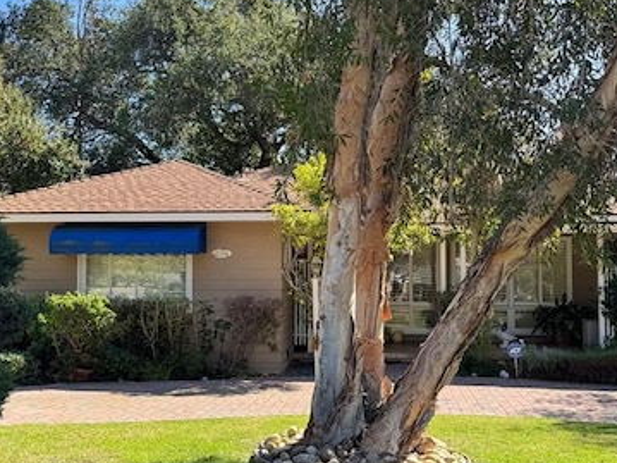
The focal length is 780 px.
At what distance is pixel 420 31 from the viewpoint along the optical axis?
7.11 meters

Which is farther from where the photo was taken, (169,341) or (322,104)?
(169,341)

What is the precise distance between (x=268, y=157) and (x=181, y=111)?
3.84 m

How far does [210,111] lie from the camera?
30.6 metres

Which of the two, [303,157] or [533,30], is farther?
[303,157]

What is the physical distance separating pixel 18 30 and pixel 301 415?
103ft

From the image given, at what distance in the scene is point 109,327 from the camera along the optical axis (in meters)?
15.9

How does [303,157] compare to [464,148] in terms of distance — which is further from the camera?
[303,157]

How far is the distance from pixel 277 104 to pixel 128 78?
90.8 ft

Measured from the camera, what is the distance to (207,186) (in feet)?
61.0

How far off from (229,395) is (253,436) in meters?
3.93

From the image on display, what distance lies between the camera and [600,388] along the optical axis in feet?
50.3

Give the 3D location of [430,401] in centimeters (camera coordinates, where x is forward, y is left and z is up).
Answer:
(801, -127, -176)

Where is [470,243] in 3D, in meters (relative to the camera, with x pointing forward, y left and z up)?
(9.00, -1.89, -0.14)

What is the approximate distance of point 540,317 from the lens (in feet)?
63.1

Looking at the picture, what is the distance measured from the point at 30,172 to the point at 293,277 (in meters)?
16.6

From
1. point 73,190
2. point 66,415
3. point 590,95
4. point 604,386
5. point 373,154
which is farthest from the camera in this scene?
point 73,190

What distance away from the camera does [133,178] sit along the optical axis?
65.3 ft

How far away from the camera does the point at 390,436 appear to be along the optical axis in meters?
8.01

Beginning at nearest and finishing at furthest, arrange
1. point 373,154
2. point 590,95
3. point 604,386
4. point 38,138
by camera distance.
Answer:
point 590,95
point 373,154
point 604,386
point 38,138

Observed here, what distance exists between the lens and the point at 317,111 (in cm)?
726

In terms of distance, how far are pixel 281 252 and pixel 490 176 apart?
33.5 ft

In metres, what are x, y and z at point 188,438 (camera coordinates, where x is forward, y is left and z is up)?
(10.11, 1.54, -2.65)
